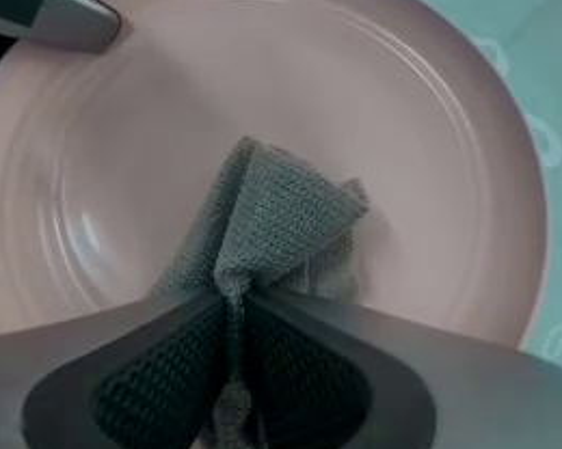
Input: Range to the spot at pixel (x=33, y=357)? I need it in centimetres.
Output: 5.9 centimetres
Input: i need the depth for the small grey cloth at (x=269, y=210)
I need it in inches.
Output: 4.5 inches
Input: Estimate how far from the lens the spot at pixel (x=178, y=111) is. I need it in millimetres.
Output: 152 millimetres
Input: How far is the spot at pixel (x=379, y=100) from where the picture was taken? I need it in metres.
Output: 0.162 metres
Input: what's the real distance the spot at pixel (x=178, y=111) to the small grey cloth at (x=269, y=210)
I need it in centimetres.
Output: 8.0 centimetres
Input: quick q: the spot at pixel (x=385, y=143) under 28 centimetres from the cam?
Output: yep
